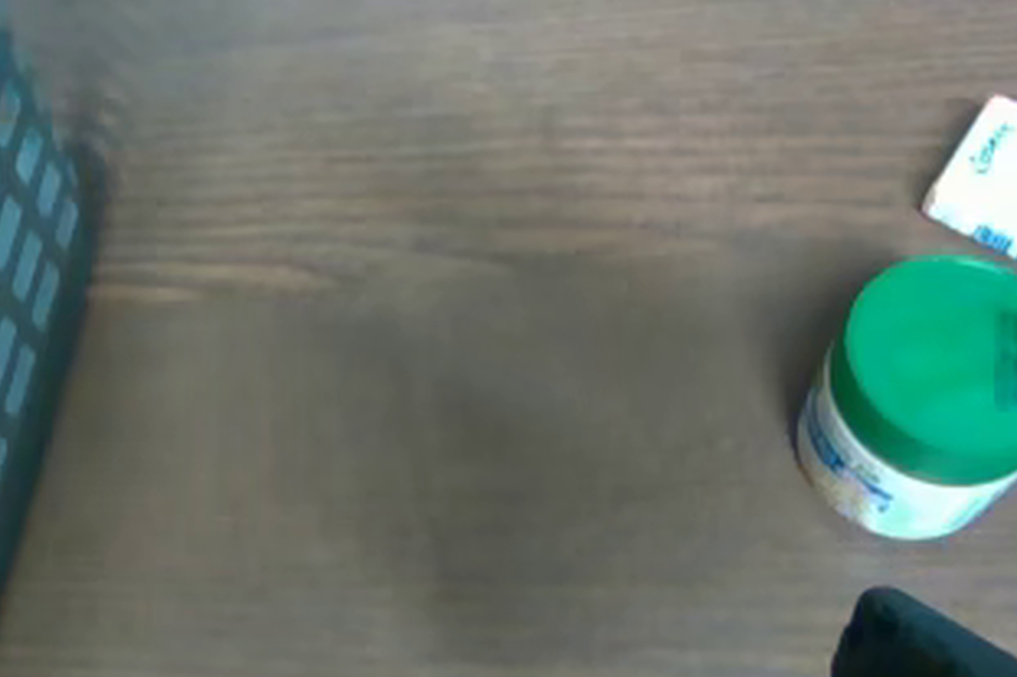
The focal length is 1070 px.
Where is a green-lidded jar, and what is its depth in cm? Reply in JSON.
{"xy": [943, 400], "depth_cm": 30.5}
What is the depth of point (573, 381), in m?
0.41
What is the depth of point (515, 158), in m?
0.47
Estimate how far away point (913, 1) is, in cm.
47.7
